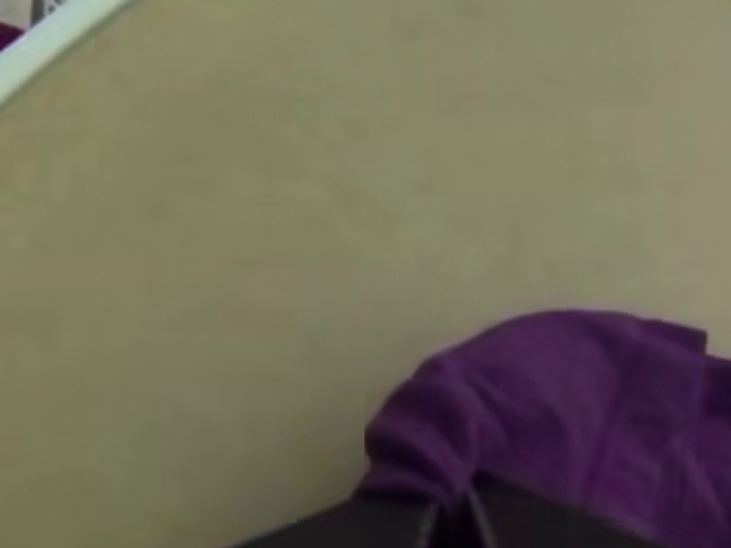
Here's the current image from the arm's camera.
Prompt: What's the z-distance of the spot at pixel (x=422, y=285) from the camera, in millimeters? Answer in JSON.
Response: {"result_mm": 218}

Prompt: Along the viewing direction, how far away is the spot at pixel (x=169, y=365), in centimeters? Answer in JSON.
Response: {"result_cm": 18.8}

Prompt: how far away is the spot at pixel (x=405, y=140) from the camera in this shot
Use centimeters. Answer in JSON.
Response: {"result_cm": 24.3}

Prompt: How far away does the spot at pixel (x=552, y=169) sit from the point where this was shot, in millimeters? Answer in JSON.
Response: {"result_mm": 253}

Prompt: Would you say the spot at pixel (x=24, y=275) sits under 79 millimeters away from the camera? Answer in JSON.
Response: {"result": false}

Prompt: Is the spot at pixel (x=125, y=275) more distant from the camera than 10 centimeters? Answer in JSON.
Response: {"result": true}

